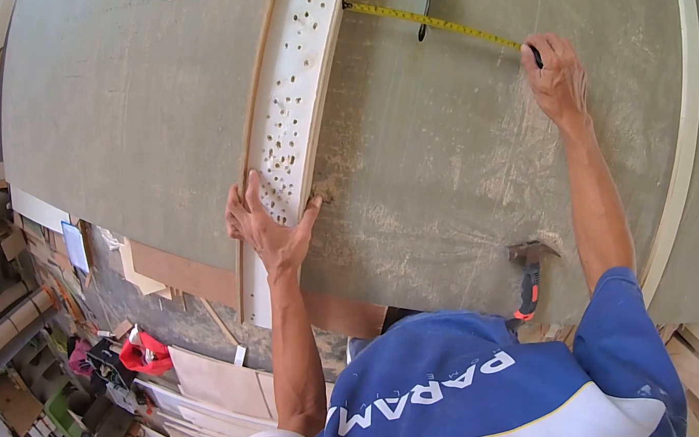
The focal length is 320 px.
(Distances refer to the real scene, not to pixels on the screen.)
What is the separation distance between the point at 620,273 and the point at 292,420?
1.535 ft

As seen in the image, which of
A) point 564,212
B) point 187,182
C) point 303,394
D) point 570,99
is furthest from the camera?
point 187,182

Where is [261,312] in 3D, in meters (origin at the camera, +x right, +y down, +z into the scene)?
(-0.166, 0.176, 0.565)

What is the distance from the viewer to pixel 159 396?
1998 mm

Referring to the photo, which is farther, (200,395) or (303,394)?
(200,395)

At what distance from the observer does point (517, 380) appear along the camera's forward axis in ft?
0.80

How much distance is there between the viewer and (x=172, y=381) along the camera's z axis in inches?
71.30

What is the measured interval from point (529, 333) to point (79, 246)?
2.69 metres

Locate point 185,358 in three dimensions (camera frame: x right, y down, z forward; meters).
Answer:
(-1.080, 0.914, 1.725)

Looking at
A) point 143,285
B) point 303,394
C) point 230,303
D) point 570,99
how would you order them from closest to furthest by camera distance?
point 570,99 < point 303,394 < point 230,303 < point 143,285

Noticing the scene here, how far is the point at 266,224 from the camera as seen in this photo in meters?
0.45

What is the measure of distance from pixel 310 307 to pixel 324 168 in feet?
0.86

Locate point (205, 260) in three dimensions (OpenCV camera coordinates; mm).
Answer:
(-281, 84, 572)

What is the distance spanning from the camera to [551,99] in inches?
13.14

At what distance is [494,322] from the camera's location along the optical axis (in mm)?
429

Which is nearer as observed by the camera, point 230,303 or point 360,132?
point 360,132

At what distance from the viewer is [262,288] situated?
0.55 m

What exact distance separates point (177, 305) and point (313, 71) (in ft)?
5.57

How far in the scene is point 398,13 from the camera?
376 millimetres

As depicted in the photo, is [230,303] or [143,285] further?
[143,285]

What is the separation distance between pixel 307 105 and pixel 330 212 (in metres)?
0.17

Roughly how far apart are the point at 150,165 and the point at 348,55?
16.32 inches

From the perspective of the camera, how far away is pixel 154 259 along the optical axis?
0.59 metres
